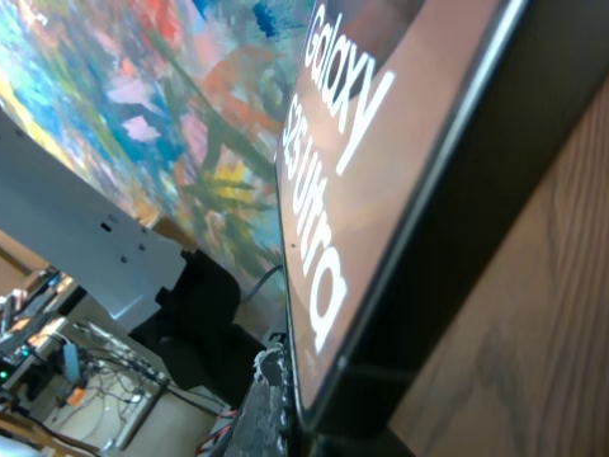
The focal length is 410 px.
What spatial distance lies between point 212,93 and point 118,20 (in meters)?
0.29

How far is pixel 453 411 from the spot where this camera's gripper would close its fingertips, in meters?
0.24

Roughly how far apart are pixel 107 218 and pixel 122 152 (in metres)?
1.28

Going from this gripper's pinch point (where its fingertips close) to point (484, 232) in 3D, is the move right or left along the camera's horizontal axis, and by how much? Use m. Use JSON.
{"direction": "right", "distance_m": 0.022}

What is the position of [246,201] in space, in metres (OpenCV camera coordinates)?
(-0.183, -0.086, 1.299)

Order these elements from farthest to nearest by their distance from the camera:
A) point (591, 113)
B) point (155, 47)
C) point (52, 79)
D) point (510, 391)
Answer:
point (52, 79) → point (155, 47) → point (591, 113) → point (510, 391)

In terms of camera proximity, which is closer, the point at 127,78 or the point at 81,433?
the point at 127,78

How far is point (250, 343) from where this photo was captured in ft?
1.24

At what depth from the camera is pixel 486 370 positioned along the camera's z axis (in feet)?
0.98

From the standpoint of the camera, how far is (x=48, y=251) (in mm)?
286

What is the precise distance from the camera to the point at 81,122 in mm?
1433

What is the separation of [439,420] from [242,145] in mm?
927

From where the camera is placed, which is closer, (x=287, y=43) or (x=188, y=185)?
(x=287, y=43)

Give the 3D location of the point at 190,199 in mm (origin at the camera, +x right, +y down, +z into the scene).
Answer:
(-407, -102, 1465)

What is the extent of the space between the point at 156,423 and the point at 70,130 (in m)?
1.71

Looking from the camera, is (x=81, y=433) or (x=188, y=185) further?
(x=81, y=433)

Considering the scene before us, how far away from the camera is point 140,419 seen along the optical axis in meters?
2.37

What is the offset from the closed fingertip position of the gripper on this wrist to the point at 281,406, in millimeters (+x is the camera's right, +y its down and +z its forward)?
(-1, -3, -21)

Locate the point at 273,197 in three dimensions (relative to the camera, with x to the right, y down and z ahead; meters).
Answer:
(-0.093, -0.092, 1.226)

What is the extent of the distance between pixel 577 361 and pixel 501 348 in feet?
0.16

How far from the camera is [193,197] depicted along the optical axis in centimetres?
144.7

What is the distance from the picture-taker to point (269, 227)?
134.9cm

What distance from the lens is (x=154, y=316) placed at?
12.63 inches

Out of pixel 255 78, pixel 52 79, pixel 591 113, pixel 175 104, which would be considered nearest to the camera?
pixel 591 113

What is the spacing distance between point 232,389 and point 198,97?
0.87 m

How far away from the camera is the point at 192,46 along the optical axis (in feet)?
3.06

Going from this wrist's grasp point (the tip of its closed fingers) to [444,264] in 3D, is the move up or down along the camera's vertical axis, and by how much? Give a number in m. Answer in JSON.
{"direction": "up", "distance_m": 0.030}
